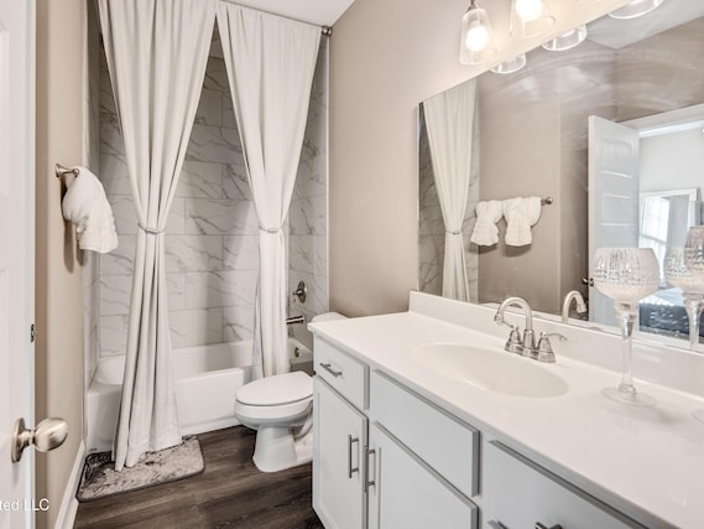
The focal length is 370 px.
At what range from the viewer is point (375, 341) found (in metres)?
1.32

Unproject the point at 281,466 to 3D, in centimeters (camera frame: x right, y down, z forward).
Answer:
(-37, 106, 195)

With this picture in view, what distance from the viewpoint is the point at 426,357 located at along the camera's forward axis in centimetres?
128

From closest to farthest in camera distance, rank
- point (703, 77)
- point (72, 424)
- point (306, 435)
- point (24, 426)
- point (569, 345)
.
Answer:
point (24, 426)
point (703, 77)
point (569, 345)
point (72, 424)
point (306, 435)

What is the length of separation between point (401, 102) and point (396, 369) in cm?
146

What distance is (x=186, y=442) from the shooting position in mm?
2165

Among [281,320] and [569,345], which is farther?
[281,320]

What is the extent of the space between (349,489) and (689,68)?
60.3 inches

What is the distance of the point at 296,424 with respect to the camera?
1.96 meters

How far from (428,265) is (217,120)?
2.26 m

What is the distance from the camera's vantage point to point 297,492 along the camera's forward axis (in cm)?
178

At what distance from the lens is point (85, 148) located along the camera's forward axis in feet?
6.34

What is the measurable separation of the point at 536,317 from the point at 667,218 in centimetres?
46

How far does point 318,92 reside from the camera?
9.22 ft

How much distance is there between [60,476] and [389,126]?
7.09 feet

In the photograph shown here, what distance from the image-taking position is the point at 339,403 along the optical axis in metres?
1.33

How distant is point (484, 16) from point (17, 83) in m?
1.44

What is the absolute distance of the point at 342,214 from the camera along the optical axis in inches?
99.5

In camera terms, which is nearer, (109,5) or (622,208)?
(622,208)

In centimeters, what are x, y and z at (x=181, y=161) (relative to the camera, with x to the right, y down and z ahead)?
(-98, -59, 212)

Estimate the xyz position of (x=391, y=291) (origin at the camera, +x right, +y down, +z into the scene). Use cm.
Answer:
(21, 15, 206)

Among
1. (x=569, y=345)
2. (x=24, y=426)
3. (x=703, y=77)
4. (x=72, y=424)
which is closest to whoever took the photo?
(x=24, y=426)

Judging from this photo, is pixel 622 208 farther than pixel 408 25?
No
